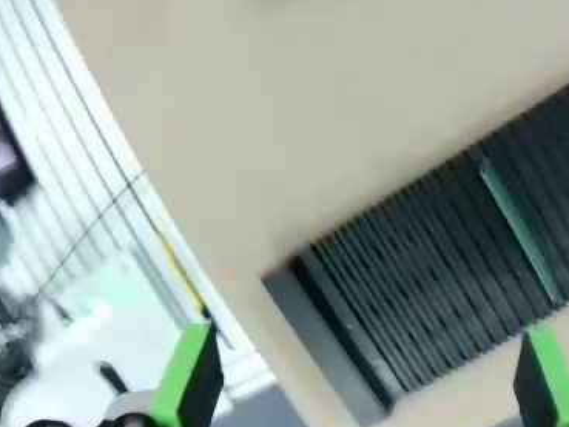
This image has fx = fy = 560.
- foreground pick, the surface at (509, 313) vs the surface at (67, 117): The surface at (509, 313).
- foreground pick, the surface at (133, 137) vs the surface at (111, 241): The surface at (133, 137).
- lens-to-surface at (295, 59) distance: 49.1 centimetres.
